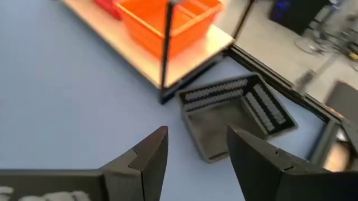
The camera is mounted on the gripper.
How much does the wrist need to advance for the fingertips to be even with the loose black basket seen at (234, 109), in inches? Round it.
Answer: about 8 inches
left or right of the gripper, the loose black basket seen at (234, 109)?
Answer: right
